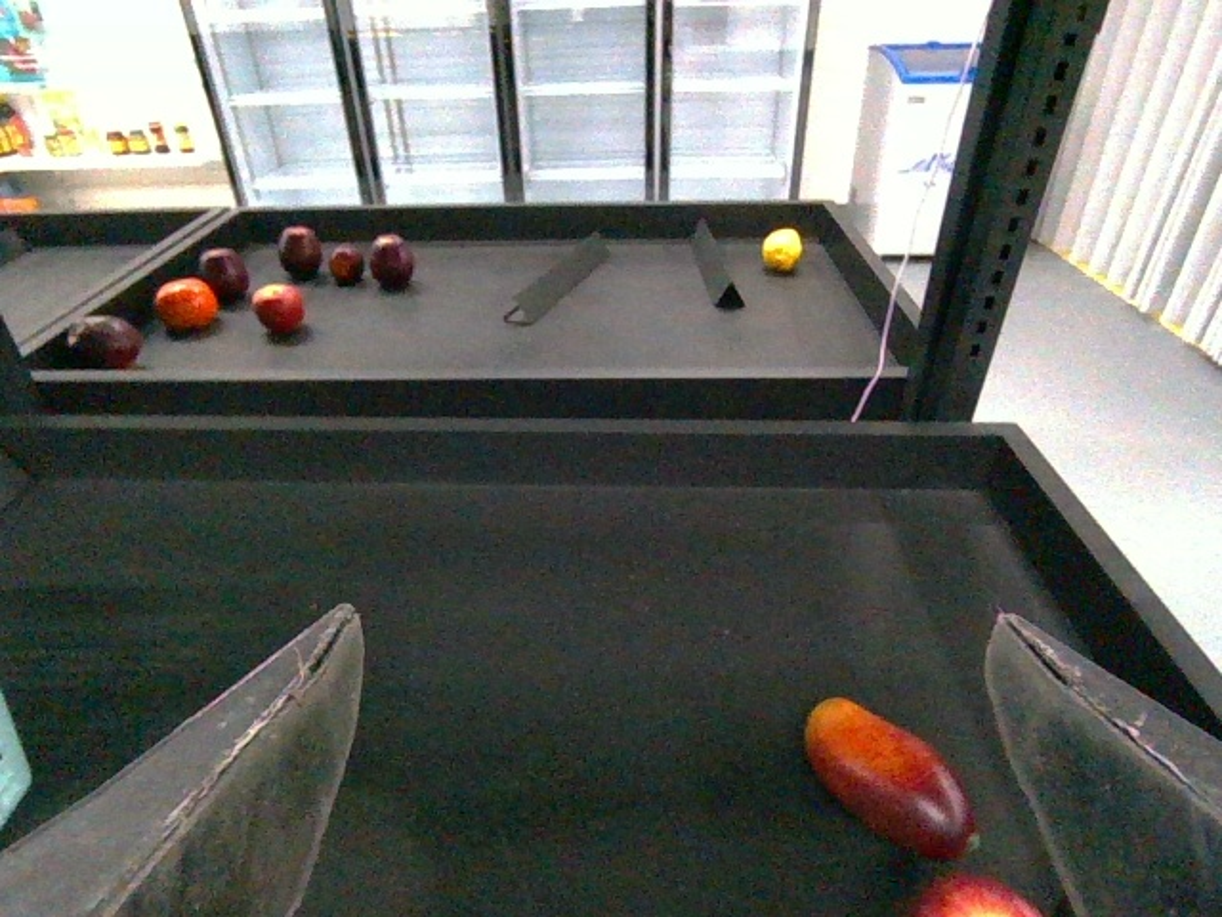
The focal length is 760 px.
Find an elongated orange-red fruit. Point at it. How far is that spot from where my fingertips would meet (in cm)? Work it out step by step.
Where the fingertips would meet: at (671, 638), depth ≈ 10.0 cm
Elongated orange-red fruit: at (888, 774), depth ≈ 48.0 cm
Ahead = object depth - fingertip depth = 48.0 - 10.0 = 38.0 cm
Right of the fingertips ≈ 16.8 cm
Down from the fingertips ≈ 17.2 cm
Total distance = sqrt(ahead^2 + right^2 + down^2) = sqrt(38.0^2 + 16.8^2 + 17.2^2) = 45.0 cm
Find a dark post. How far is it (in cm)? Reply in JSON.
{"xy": [993, 191], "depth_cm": 69.1}
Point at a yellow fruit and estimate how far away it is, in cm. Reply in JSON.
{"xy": [781, 251], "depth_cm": 134.6}
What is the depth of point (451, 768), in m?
0.547
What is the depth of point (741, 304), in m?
1.226
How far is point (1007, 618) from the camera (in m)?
0.099
